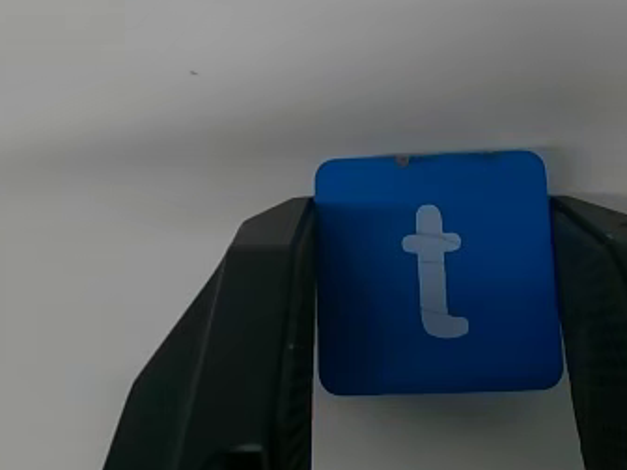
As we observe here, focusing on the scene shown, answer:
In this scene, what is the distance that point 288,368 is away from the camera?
6.6 centimetres

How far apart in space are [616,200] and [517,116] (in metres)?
0.017

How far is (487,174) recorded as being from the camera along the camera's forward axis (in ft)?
0.301

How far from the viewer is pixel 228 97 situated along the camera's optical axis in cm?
10.3

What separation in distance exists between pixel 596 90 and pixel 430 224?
1.25 inches

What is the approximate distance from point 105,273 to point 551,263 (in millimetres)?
59

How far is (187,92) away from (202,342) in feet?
0.155

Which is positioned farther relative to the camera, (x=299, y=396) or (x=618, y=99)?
(x=618, y=99)

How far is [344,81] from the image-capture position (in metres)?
0.101

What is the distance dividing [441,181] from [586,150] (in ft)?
0.072

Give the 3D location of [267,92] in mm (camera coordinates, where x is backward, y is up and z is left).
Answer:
(-102, 20, 6)

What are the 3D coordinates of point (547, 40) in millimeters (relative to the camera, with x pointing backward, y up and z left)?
(-99, 27, -33)

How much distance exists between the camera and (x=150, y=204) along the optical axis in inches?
4.03

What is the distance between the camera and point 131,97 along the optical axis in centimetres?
10.5

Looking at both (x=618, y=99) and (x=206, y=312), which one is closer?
(x=206, y=312)

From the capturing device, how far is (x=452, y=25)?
100 millimetres

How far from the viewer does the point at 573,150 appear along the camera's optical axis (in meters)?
0.097

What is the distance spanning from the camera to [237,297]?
0.072 m

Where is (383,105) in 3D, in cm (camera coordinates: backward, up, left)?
(-10.0, 1.8, -1.0)
